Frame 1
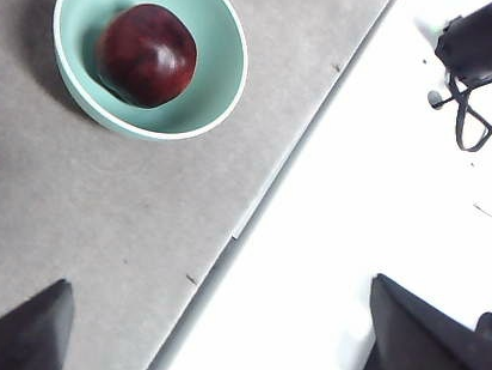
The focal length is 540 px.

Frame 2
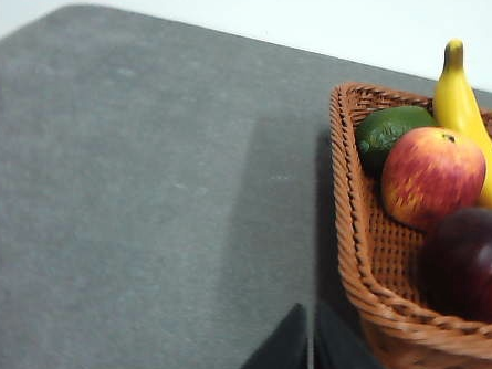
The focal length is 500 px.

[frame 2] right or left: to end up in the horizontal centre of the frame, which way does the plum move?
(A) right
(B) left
B

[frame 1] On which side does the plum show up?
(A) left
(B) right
A

